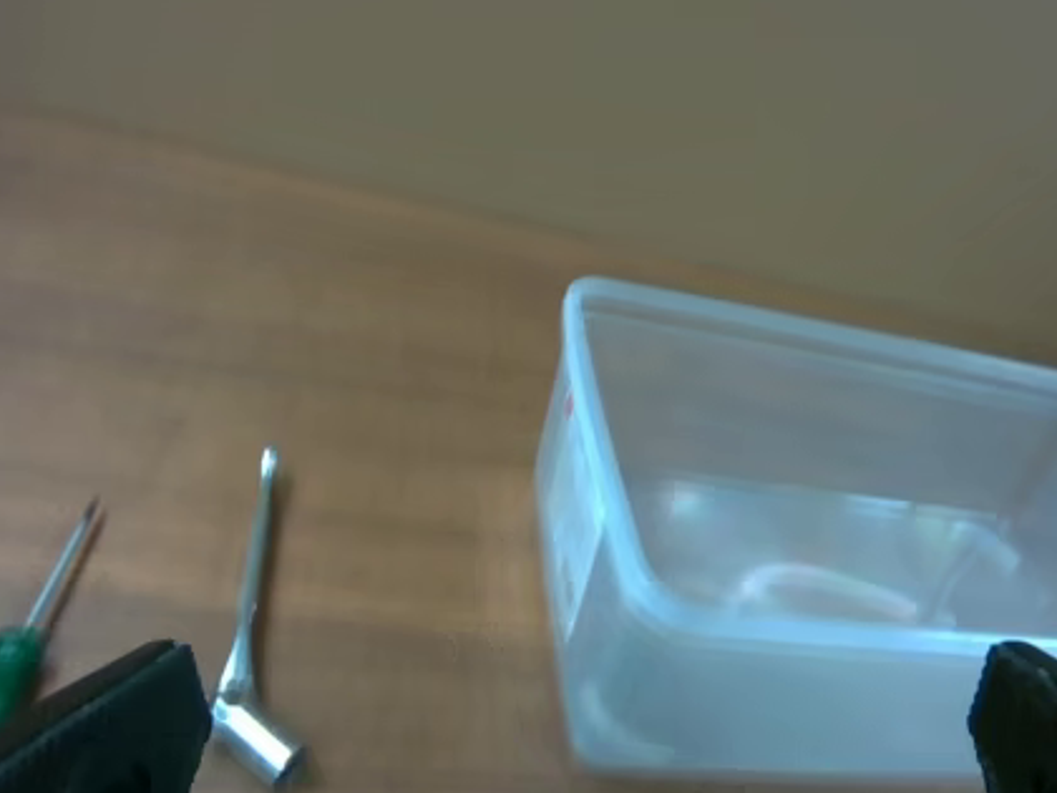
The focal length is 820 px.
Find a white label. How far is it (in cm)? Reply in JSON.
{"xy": [575, 512], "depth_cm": 30.3}
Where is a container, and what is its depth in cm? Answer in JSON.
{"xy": [849, 502], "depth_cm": 45.6}
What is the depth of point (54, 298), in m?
0.402
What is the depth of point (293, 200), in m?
0.559
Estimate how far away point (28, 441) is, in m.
0.327
